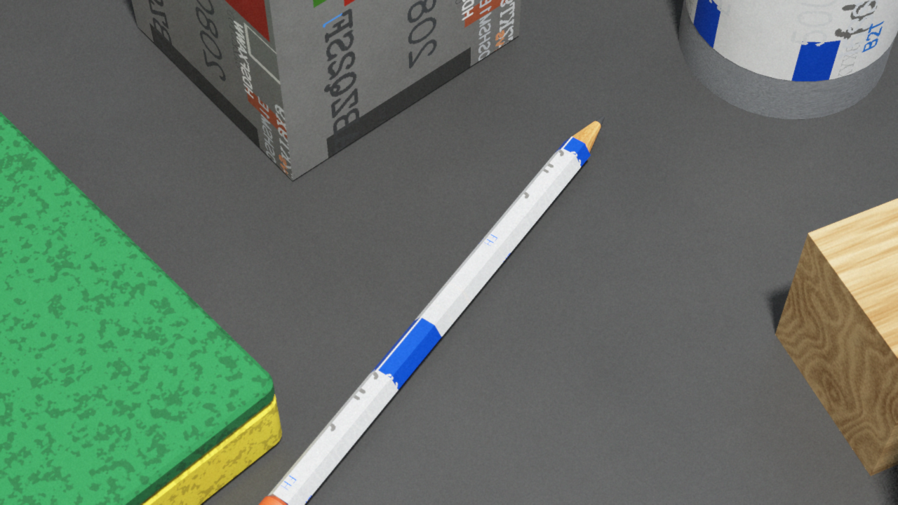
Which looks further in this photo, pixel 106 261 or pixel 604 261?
pixel 604 261

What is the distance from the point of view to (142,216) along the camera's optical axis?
389mm

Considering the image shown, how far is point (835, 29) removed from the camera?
380 mm

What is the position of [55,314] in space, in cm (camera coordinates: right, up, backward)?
(-8.6, -1.4, -34.2)

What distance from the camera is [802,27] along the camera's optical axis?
0.380 m

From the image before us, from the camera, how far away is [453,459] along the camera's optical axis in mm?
350

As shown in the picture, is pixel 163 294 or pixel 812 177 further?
pixel 812 177

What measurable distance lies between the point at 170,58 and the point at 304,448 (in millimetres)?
124

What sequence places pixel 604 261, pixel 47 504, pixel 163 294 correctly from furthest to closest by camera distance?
pixel 604 261, pixel 163 294, pixel 47 504

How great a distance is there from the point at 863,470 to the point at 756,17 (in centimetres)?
11.3

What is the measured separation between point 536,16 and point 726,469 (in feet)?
0.471

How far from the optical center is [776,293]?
376mm

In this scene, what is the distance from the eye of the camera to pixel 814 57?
1.273 ft

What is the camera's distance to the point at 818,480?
0.347 metres

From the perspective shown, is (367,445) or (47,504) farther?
(367,445)

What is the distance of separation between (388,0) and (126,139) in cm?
8.2

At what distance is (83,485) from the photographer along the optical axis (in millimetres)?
319

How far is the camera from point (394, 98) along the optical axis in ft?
1.319

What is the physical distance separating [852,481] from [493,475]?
8.0 cm

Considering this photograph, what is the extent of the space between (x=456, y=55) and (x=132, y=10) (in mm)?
93

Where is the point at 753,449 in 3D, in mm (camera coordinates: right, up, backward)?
(68, -44, -352)

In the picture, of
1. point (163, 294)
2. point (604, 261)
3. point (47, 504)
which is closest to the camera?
point (47, 504)

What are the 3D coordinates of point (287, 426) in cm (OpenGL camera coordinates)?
(-3.7, -4.0, -35.5)
